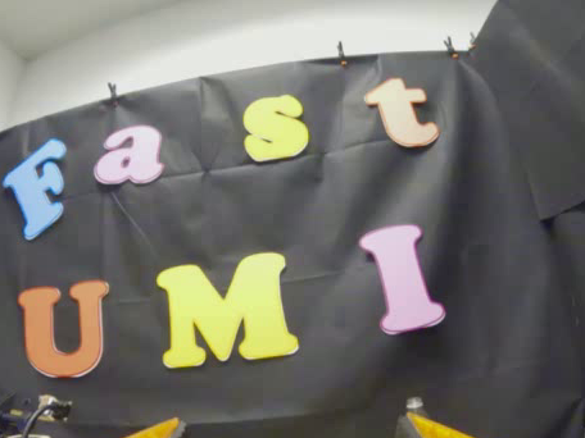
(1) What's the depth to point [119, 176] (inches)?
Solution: roughly 48.5 inches
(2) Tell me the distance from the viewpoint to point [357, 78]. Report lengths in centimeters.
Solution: roughly 137.5 centimeters
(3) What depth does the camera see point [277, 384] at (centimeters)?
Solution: roughly 91.6 centimeters
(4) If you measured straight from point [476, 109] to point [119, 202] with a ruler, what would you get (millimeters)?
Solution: roughly 1175 millimeters
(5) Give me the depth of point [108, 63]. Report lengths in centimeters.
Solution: roughly 218.1 centimeters
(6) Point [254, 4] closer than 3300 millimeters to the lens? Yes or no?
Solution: yes
